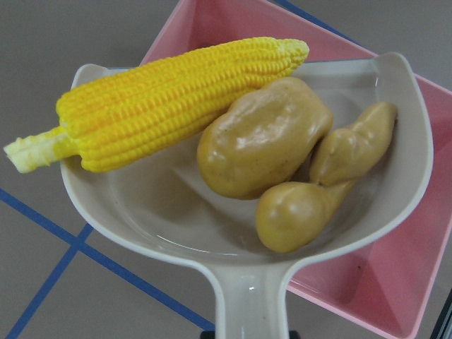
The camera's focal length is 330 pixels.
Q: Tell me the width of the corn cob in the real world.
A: About 0.048 m
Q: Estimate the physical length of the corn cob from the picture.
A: About 0.187 m
